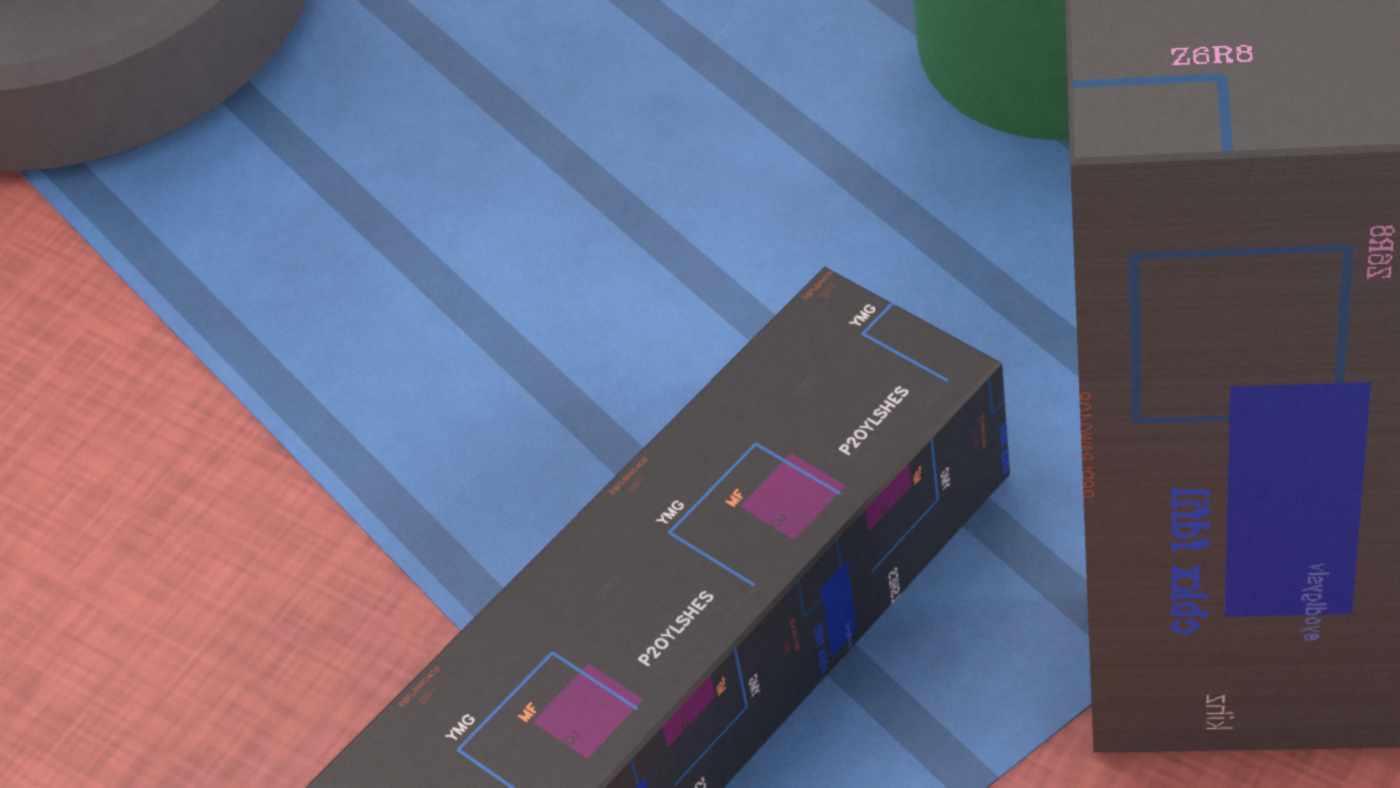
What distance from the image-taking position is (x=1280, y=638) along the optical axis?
542 mm

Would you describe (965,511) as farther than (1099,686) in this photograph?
Yes

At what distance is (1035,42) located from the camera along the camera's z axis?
655mm

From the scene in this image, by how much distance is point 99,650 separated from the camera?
62.3 centimetres

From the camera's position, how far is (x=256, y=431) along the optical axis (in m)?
0.655

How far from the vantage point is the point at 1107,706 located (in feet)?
1.845

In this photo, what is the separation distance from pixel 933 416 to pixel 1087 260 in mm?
124

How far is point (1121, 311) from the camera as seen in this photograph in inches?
18.60

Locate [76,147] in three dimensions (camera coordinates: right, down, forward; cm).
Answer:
(-14.8, -5.8, 70.4)

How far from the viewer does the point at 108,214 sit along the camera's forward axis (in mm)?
701

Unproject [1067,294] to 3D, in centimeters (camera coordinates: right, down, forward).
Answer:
(8.0, -2.2, 65.0)

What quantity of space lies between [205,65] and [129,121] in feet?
0.073

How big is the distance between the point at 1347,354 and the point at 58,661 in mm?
286

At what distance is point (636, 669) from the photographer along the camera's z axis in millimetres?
555

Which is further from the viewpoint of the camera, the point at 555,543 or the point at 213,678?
the point at 213,678

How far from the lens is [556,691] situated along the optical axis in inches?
21.83

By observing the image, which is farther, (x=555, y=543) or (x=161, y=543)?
(x=161, y=543)

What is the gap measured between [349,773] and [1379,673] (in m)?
0.191

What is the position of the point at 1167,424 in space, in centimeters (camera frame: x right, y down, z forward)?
(7.8, 0.5, 49.4)

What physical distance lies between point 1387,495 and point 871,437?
0.114 m

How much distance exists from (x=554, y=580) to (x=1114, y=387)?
0.132 m
